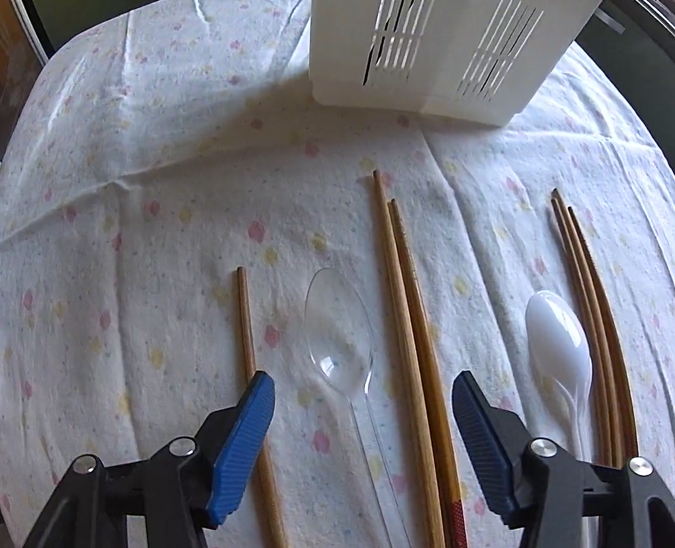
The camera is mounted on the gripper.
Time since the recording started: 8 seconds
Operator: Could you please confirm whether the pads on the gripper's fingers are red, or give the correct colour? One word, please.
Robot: Blue
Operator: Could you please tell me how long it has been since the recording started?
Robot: It has been 8 seconds since the recording started.
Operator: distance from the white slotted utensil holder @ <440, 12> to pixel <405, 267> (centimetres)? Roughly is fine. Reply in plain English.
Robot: The distance is about 12 centimeters.
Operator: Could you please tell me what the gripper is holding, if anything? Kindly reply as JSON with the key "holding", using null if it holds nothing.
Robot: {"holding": null}
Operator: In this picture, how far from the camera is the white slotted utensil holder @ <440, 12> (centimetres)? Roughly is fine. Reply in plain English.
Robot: Roughly 13 centimeters.
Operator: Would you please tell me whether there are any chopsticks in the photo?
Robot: Yes, there are several.
